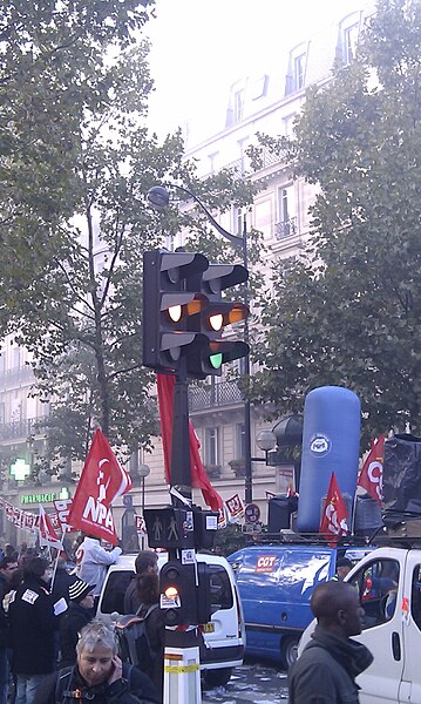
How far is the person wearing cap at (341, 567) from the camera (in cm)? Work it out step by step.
Endpoints: (347, 558), (338, 580)
True size ≈ 29.9 cm
Size in the image = sqrt((347 - 338)^2 + (580 - 558)^2) = 24 px
Focal length ≈ 1010 px
Distance from the camera = focal length * true size / size in the image = 1010 * 29.9 / 24 = 1258.3 cm
